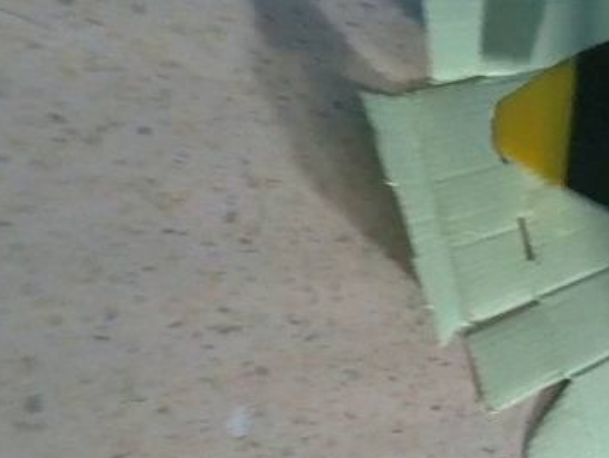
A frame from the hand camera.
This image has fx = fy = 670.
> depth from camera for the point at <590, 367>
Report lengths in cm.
around 30.1 centimeters
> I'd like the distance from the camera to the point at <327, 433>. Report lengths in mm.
around 240 millimeters
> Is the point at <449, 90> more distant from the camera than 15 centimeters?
yes
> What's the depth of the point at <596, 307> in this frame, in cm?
around 30.7 centimeters
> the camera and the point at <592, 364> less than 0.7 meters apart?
yes
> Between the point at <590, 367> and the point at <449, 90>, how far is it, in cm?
around 14.5 centimeters
